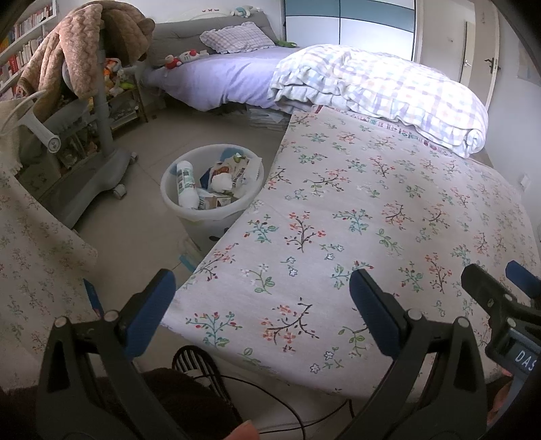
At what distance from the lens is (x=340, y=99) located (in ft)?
1.62

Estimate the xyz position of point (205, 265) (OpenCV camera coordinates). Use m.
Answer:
(-0.067, 0.062, 0.236)

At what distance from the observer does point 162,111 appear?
1490 mm

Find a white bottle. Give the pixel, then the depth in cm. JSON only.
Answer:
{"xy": [187, 184], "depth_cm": 33.5}

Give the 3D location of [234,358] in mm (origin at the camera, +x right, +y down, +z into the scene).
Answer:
(-26, 135, 158)

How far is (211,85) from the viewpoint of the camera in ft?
2.90

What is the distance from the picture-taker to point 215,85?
34.13 inches

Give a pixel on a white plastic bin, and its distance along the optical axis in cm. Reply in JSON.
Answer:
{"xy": [188, 213], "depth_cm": 29.3}

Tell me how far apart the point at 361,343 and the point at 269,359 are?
0.293 feet

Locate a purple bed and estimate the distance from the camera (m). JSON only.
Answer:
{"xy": [220, 81], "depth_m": 0.833}

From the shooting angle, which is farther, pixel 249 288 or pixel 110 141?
pixel 110 141

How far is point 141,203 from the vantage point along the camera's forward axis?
748 mm

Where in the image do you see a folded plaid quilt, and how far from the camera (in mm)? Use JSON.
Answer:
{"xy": [388, 91], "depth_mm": 397}

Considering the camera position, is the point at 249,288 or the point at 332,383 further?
the point at 249,288

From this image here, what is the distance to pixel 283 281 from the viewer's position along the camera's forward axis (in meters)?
0.21

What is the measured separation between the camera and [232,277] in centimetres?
21.2

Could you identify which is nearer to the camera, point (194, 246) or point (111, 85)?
point (194, 246)

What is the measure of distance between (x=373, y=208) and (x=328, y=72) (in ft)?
1.51

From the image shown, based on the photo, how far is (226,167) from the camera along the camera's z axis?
0.36m

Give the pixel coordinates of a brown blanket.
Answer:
(84, 68)

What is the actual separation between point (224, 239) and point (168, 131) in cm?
121.2

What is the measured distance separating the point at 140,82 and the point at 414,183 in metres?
1.83
